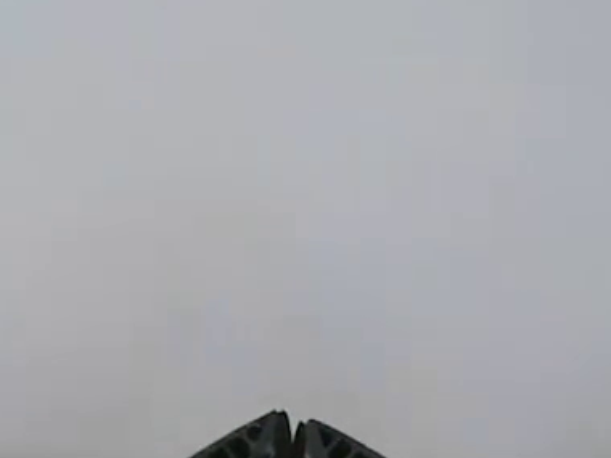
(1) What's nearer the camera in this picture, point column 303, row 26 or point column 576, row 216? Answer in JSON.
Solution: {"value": "point column 303, row 26"}
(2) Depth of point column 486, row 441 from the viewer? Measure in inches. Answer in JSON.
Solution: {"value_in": 23.2}
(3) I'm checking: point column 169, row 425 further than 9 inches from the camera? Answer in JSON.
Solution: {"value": true}
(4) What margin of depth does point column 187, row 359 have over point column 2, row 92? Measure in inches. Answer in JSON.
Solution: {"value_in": 3.2}
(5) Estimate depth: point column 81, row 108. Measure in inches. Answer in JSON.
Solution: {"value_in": 17.6}
